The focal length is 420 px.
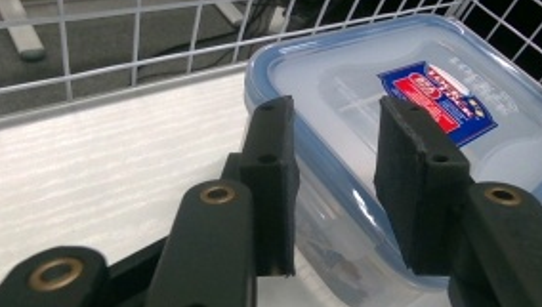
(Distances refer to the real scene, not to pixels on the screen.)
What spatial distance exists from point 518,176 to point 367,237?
0.06 meters

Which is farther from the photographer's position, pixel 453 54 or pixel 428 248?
pixel 453 54

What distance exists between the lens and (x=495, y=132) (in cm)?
14.9

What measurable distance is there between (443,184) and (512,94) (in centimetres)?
13.4

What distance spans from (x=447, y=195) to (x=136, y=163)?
121 mm

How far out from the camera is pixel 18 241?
130 millimetres

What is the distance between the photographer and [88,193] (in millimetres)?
145

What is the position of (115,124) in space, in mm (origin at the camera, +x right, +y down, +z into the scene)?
(-59, -11, 166)

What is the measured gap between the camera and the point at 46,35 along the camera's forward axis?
4.798ft

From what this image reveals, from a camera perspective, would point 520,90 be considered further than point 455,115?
Yes

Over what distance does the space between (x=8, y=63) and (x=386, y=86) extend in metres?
1.48

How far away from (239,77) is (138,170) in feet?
0.24

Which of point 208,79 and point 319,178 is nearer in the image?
point 319,178

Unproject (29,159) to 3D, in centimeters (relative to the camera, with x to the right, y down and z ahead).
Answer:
(-8.1, 0.2, 14.8)

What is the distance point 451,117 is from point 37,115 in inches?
6.02

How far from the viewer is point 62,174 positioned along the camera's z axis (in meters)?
0.15

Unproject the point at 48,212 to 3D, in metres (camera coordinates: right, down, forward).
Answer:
(-0.070, 0.019, 0.138)

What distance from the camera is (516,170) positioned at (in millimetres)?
134

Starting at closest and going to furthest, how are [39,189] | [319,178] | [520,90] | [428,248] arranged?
[428,248] < [319,178] < [39,189] < [520,90]

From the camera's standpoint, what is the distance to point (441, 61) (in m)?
0.17

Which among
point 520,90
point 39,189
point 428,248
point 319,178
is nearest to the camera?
point 428,248

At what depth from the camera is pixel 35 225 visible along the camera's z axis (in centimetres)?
13.4

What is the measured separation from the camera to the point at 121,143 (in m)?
0.16
